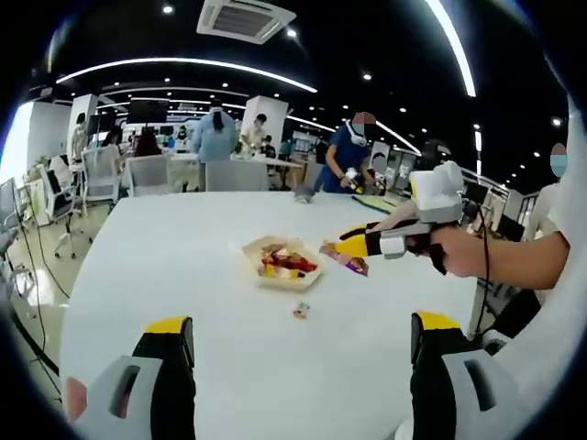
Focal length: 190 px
Could you figure out which of the spot at (289, 194) and the spot at (436, 336) is farther away?

The spot at (289, 194) sits farther back.

Could you figure out which of the held packet located at (348, 260) and the worktop located at (155, 266) is farther away?

The worktop sits farther back.

Could you figure out which of the tray located at (261, 275) and the spot at (232, 306) is farther away?

The tray located at (261, 275) sits farther back.

Could you figure out which of the spot at (244, 178) and the spot at (233, 354) is farther away?

The spot at (244, 178) sits farther back.

I want to know how far the tray located at (261, 275) is from the held packet located at (348, 260). (Unit: cm)

It's about 22.5 cm.

What is the distance between the worktop located at (155, 266) and the spot at (296, 327), measured point to point (cm)?

35.3 cm

If I'm looking through this camera, how far away is the spot at (296, 327) (cm)?

It's roughly 31.9 cm from the lens.

What is the direct line distance between the spot at (145, 279) and the spot at (244, 178) (cm)?

Estimated: 97.6 cm.

